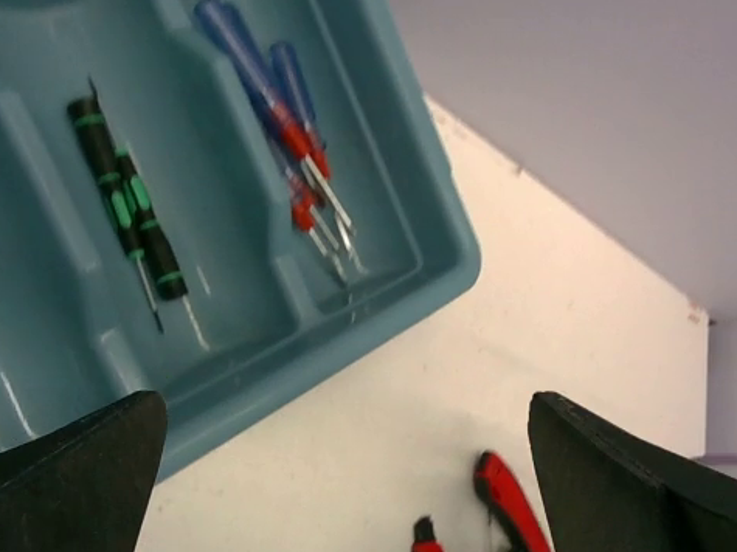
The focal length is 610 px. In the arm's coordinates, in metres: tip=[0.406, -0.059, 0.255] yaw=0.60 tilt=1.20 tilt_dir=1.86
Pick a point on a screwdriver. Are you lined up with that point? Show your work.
Screwdriver: at (87, 118)
Going straight down, the gripper lands at: (87, 436)
Error right in the image ≈ -0.020 m
Error up in the image ≈ 0.185 m
Image right, in the arm's axes = (cos(yaw), sin(yaw)) = (cos(0.60), sin(0.60)) = (0.825, 0.565)
Image up, in the arm's axes = (-sin(yaw), cos(yaw)) = (-0.565, 0.825)
Move = error right · image right + error up · image up = -0.020 · (0.825, 0.565) + 0.185 · (-0.565, 0.825) = (-0.121, 0.141) m
Target = tip + move = (0.406, -0.059) + (-0.121, 0.141) = (0.285, 0.082) m
Length of the move = √((-0.121)² + 0.141²) = 0.186 m
Lined up (within 0.02 m)? 0.186 ≥ 0.02, so no
